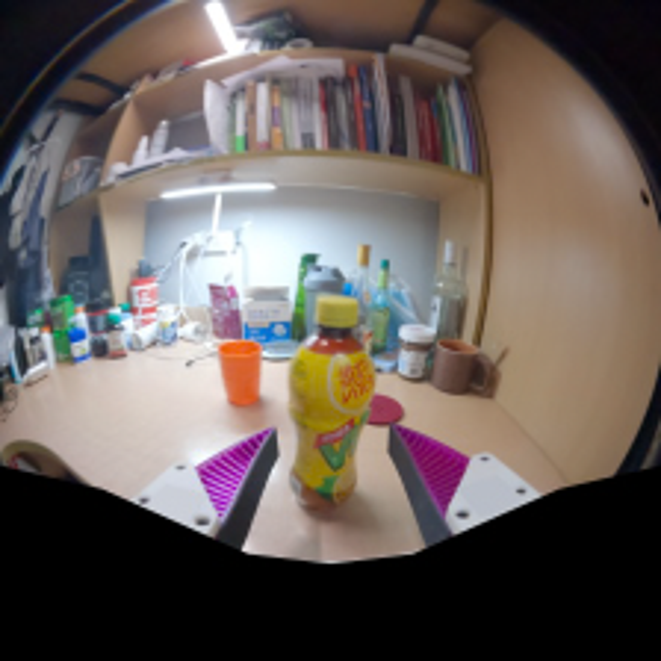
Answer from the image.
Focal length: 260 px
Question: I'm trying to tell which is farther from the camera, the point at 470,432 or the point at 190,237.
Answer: the point at 190,237

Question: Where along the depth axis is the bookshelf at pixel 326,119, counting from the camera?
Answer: 17.0 inches

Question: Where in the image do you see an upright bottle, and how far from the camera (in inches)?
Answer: 331,399, 6.7 inches

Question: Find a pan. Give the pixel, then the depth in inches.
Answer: no pan in view

